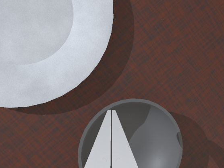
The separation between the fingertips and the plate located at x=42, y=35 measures 108 millimeters.
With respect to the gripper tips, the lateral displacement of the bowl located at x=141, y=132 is 33 millimeters right.
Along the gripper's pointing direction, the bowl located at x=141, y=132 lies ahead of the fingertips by 36 millimeters.
